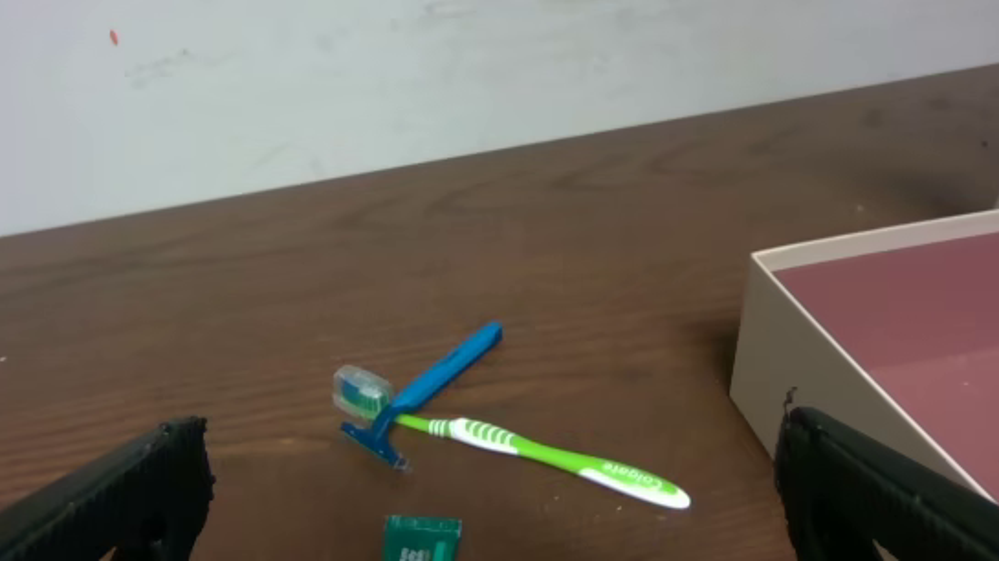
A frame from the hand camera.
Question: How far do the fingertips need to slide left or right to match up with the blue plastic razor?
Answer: Left: 0.018 meters.

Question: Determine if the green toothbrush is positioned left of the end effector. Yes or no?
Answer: Yes.

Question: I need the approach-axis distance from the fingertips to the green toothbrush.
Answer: Approx. 0.179 meters.

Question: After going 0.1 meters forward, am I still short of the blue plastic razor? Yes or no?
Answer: Yes.

